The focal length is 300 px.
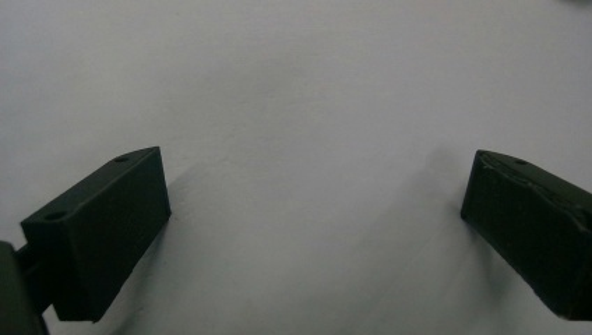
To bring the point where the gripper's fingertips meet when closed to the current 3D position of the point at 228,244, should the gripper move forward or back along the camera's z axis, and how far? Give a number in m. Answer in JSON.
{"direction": "back", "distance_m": 0.018}

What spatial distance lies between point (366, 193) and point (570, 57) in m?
0.114

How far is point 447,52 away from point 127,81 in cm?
13.1

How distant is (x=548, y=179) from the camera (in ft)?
0.214

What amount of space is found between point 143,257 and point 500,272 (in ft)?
0.358

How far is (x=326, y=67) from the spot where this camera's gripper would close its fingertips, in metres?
0.044

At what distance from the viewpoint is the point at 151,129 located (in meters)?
0.109

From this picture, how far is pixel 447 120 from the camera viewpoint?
0.115m

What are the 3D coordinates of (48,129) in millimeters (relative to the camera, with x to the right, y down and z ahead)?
(-89, -14, 107)

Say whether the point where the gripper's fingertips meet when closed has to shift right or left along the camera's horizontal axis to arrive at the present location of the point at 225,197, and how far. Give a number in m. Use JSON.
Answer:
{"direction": "left", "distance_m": 0.033}

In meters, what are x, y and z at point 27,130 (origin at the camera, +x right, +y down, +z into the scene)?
(-0.096, -0.013, 0.107)

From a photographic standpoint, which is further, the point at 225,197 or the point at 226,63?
the point at 226,63

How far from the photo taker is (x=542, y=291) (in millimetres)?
61

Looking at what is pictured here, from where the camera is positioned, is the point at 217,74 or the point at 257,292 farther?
the point at 217,74

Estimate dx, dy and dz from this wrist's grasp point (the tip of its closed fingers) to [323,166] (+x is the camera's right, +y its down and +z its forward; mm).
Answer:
(-1, -2, -7)

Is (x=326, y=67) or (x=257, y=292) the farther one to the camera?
(x=326, y=67)

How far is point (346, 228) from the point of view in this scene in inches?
3.80

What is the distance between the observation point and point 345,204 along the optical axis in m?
0.100

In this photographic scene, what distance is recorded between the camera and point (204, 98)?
0.115 metres

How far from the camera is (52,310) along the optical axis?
76 mm

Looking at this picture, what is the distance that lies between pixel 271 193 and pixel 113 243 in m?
0.048

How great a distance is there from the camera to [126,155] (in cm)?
7.8

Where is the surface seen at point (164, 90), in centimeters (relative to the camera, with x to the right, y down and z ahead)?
(-5.1, -3.0, 11.6)

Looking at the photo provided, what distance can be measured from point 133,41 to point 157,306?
104 mm
